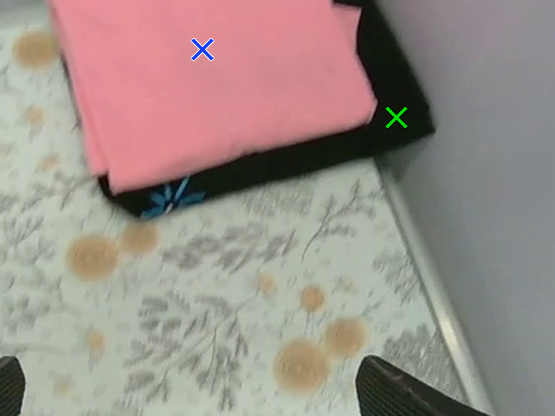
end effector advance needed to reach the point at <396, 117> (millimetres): 323
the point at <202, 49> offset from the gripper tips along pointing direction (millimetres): 364
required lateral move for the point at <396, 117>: right
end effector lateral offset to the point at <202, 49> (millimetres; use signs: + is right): 6
